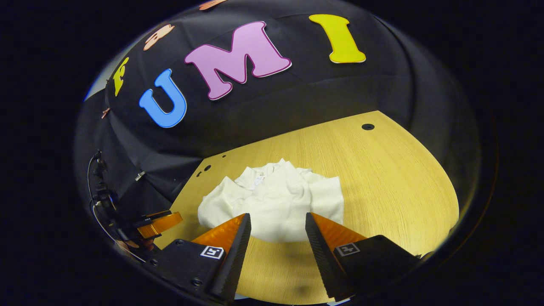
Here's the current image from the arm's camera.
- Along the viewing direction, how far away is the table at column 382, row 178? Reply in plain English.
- Measured from the camera, the table at column 382, row 178 is 25.5cm away.
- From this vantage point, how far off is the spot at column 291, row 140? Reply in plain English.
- Relative to the camera, the spot at column 291, row 140 sits at a depth of 59.4cm.
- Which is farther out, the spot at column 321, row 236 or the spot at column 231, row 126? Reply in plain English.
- Between the spot at column 321, row 236 and the spot at column 231, row 126, the object deeper in the scene is the spot at column 231, row 126.
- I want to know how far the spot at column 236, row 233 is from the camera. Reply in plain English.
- From the viewpoint of this photo, the spot at column 236, row 233 is 9.8cm away.
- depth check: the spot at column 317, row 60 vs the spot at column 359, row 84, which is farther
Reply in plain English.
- Between the spot at column 317, row 60 and the spot at column 359, row 84, the object deeper in the scene is the spot at column 359, row 84.
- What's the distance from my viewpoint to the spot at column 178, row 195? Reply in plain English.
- The scene depth at the spot at column 178, row 195 is 60.5cm.
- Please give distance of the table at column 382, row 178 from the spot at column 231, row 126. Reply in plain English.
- Between the table at column 382, row 178 and the spot at column 231, row 126, the distance is 61.1cm.
